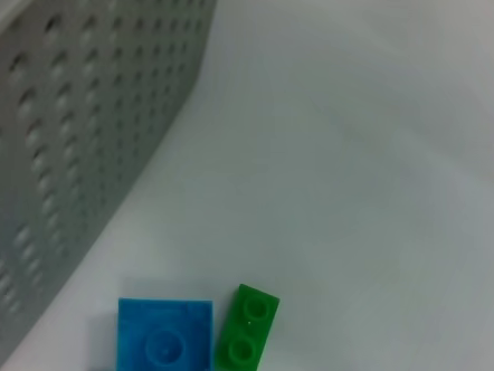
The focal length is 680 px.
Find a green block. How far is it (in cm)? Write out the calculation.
Pixel: (247, 330)
Opposite edges: (221, 327), (265, 342)
Apparent size = √((265 - 221)² + (342 - 327)²) = 46 px
True size ≈ 1.6 cm
Distance = focal length · true size / apparent size = 680 · 1.6 / 46 = 23.7 cm
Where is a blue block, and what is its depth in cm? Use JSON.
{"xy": [164, 346], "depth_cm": 22.4}
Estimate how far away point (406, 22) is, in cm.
30.4
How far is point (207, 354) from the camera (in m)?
0.23
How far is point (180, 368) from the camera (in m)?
0.22
